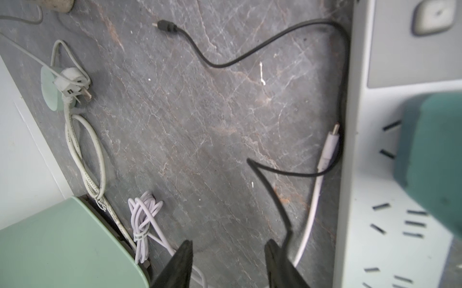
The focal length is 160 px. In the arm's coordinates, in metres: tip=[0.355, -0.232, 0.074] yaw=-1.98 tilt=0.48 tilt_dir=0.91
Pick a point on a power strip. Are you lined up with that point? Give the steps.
Power strip: pixel (393, 243)
Spot straight below the gripper: (261, 179)
Offset right in the image ≈ 0.085 m
Offset up in the image ≈ -0.001 m
Image right, in the arm's axes = (cos(yaw), sin(yaw)) = (cos(-1.98), sin(-1.98)) = (-0.398, -0.917)
Image up, in the arm's axes = (-sin(yaw), cos(yaw)) = (0.917, -0.398)
Move = offset right * image right + offset up * image up = 0.085 * (-0.398, -0.917) + (-0.001) * (0.917, -0.398) = (-0.035, -0.078) m
Target = tip + move = (0.355, -0.232) + (-0.035, -0.078) = (0.320, -0.310) m
Distance to move = sqrt((-0.035)^2 + (-0.078)^2) = 0.085 m
Lined up (within 0.02 m)? 0.085 >= 0.02, so no
